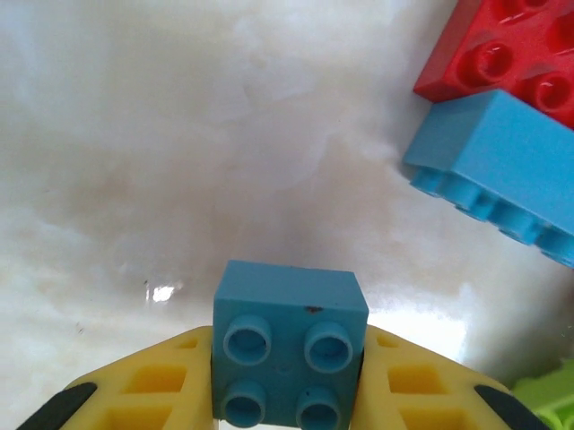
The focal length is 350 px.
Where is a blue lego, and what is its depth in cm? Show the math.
Pixel: (290, 324)
Edges: (213, 341), (362, 356)
Size in pixels = sqrt((362 - 213)^2 + (356 - 341)^2) = 150 px
Real size: about 3.1 cm
Distance = focal length * real size / size in pixels = 350 * 3.1 / 150 = 7.2 cm
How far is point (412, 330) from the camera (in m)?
0.119
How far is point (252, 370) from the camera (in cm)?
7.5
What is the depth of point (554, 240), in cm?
8.6
